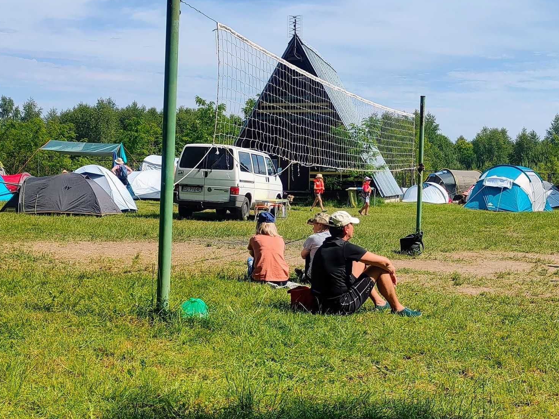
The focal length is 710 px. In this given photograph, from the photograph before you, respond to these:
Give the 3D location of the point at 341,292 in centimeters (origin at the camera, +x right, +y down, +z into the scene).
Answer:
(52, 69, 583)

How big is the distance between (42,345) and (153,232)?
29.1 ft

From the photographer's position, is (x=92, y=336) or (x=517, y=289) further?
(x=517, y=289)

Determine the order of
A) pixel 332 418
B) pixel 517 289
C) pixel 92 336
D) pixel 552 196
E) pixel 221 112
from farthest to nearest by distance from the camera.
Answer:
pixel 552 196, pixel 221 112, pixel 517 289, pixel 92 336, pixel 332 418

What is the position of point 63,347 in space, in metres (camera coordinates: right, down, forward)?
(-1.40, 0.90, 4.71)

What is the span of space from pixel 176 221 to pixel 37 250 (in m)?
6.33

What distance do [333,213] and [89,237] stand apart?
7283mm

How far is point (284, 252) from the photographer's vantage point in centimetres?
1110

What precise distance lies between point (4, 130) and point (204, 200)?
33.8 meters

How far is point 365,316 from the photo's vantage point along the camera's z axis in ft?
19.0

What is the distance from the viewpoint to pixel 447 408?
3484 millimetres

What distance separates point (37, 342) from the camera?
481 cm

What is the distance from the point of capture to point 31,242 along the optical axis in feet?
37.3

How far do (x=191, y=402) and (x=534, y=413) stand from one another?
68.3 inches

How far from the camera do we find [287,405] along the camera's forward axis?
137 inches

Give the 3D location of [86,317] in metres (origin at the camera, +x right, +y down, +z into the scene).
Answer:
(-1.48, 0.84, 5.61)

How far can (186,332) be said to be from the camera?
513cm

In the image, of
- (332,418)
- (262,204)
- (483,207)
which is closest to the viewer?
(332,418)

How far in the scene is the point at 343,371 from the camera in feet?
13.8

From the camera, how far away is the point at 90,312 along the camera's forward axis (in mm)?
5825

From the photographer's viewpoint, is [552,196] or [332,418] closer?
[332,418]

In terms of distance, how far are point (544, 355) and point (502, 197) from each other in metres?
23.6
